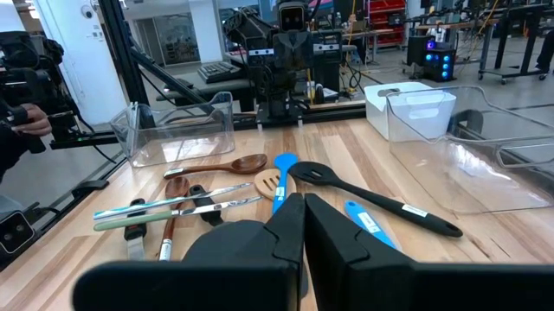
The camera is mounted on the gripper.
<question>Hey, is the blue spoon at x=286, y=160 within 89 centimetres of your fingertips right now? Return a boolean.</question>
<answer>True</answer>
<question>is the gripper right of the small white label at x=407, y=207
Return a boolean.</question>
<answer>False</answer>
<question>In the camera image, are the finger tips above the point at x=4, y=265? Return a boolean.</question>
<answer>True</answer>
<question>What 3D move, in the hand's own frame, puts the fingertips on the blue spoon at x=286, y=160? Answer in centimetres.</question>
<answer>Right 0.5 centimetres / down 13.8 centimetres / forward 40.2 centimetres</answer>
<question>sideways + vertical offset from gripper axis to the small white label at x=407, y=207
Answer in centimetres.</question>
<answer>Right 15.6 centimetres / down 13.3 centimetres</answer>
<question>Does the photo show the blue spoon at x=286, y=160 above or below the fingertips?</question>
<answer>Above</answer>
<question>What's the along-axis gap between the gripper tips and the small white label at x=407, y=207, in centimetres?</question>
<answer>Around 22.0 centimetres</answer>
